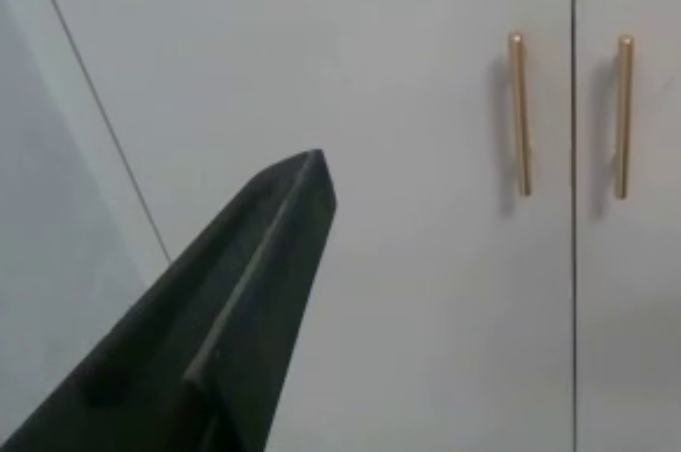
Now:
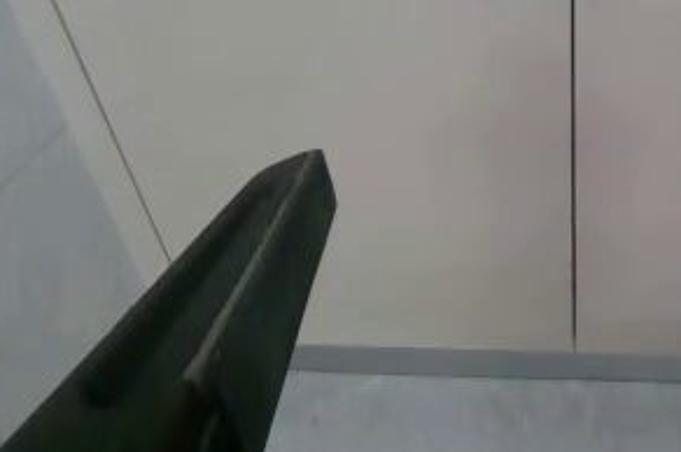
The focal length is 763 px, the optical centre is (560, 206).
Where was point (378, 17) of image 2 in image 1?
[415, 235]
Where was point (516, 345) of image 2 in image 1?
out of view
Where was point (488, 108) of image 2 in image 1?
[503, 296]
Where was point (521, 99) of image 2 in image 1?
[531, 290]
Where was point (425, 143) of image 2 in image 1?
[450, 319]
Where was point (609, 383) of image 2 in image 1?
out of view
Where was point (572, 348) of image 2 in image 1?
out of view
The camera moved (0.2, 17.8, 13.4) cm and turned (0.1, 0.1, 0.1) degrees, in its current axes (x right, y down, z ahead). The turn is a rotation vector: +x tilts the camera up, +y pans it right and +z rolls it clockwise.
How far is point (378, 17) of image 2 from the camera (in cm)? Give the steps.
Match in image 1: (415, 235)
Lens distortion: small
Without the rotation = (415, 235) rotated by (-0.1, -0.1, -0.1) degrees = (414, 237)
Disparity in y = 237 - 17 = 220 px
Pixels from centre = 237 - 206 = 31 px
Depth = (focal length × move down - pixels from centre × move ahead) / disparity = (763 × 17.8 - 31 × 13.4) / 220 = (13581.4 - 415.4) / 220 = 13166 / 220 = 59.8 cm
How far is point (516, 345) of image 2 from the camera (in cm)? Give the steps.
Match in image 1: out of view, so can't triangulate
Estimated depth ≈ 85.4 cm
